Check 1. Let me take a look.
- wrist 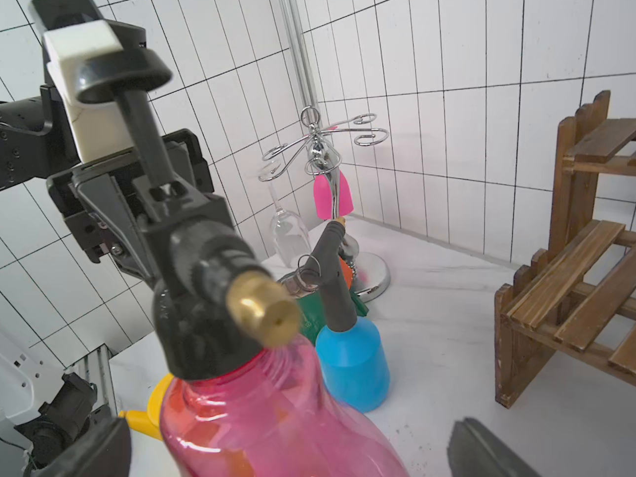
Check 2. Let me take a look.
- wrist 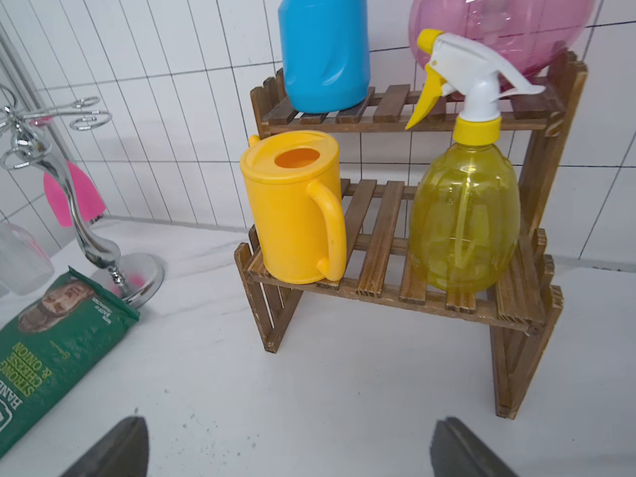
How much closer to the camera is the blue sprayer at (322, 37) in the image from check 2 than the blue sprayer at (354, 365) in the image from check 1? 10.8 cm
